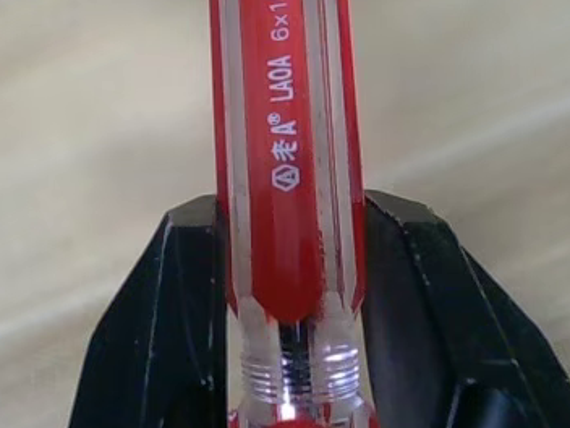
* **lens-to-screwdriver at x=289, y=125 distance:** 3.7 inches
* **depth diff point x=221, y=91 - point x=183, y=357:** 1.2 inches
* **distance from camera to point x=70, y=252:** 6.1 inches
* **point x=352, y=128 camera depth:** 3.9 inches
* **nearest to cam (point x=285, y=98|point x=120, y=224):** Point x=285, y=98
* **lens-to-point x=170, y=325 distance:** 2.8 inches
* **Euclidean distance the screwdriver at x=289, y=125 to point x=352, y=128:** 0.4 inches
